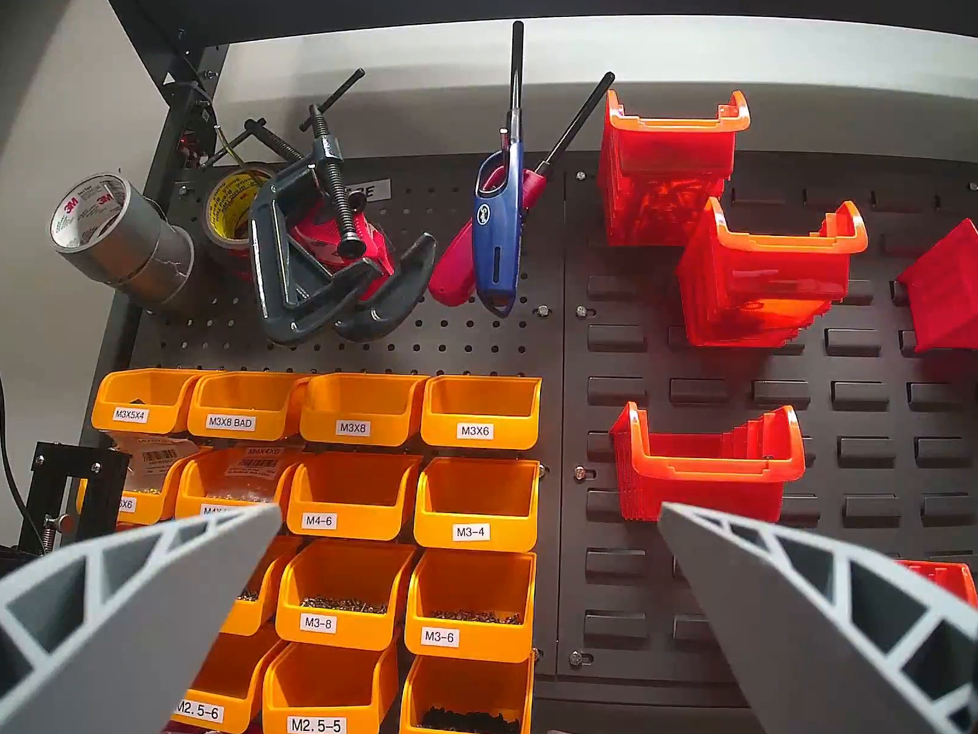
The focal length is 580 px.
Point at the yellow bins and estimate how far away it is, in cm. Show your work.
Location: (349, 508)
Endpoints: (349, 538), (355, 453)
Size in the image = √((355 - 349)² + (538 - 453)²) = 85 px
Actual size ≈ 7.1 cm
Distance from the camera = focal length · actual size / size in the image = 580 · 7.1 / 85 = 48.4 cm
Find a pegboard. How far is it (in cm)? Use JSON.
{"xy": [866, 424], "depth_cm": 48.6}
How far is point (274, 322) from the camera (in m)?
0.432
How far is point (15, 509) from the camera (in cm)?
66.3
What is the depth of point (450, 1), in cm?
63.5
